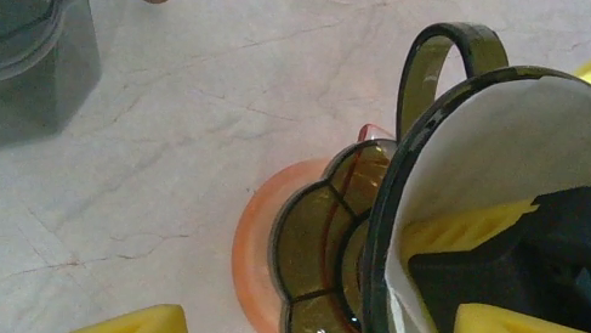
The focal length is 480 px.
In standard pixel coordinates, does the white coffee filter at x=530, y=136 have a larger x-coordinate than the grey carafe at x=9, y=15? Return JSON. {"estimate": "yes"}
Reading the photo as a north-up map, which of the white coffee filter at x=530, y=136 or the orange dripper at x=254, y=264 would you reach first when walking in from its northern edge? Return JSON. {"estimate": "the white coffee filter"}
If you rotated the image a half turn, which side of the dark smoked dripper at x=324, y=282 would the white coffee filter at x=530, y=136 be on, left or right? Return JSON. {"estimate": "left"}
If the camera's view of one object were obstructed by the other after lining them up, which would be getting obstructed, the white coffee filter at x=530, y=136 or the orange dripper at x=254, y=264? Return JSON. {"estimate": "the orange dripper"}
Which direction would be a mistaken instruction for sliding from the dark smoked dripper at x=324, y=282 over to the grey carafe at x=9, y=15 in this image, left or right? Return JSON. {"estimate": "right"}
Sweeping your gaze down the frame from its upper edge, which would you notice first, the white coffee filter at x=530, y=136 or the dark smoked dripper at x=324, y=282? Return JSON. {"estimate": "the white coffee filter"}
